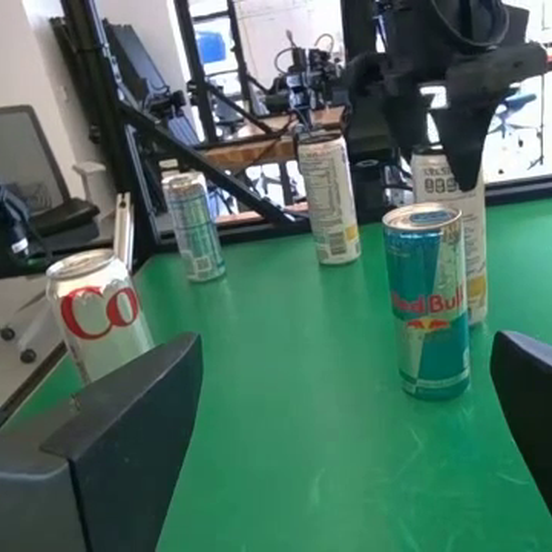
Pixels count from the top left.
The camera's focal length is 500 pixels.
1. how far ahead of the gripper tips is the silver Diet Coke can seen at <91, 292> along its axis
A. 13.4 cm
B. 25.1 cm
C. 47.1 cm
B
2. Does the hand's line of travel pass the blue Red Bull can seen at <425, 230> at a distance of 4 cm or less?
A. No
B. Yes
A
3. I need to line up with the silver Diet Coke can seen at <91, 292>. How far sideways?
A. left: 17.7 cm
B. right: 17.7 cm
A
4. Still short of the blue Red Bull can seen at <425, 230> after the jaws advance 42 cm straight ahead?
A. Yes
B. No
B
